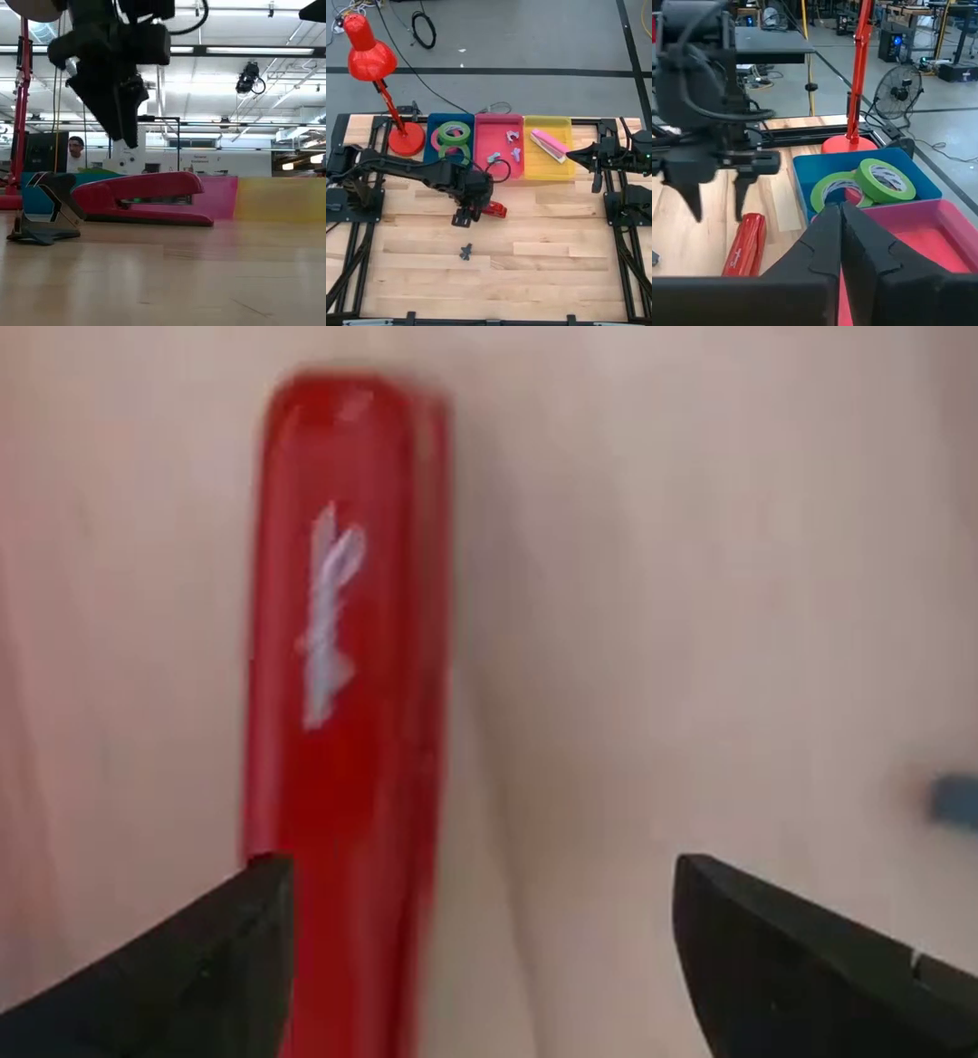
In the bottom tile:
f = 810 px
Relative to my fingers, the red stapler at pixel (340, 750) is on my left.
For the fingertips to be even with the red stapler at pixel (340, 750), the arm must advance 1.6 in.
